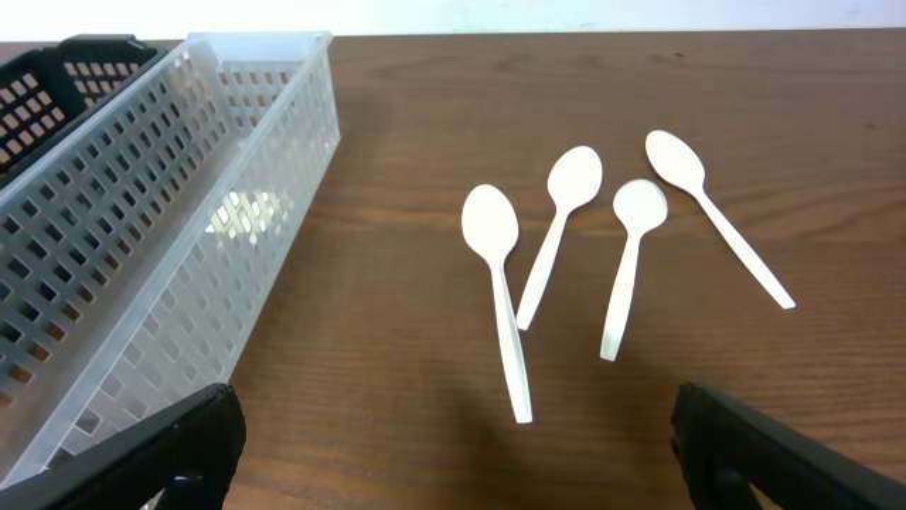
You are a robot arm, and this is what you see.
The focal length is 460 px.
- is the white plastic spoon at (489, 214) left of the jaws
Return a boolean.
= false
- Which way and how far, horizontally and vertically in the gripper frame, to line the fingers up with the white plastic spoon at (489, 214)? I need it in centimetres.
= 2.7 right, then 4.2 down
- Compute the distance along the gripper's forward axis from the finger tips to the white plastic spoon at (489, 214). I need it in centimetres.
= 24.3
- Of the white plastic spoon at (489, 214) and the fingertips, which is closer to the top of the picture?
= the white plastic spoon at (489, 214)
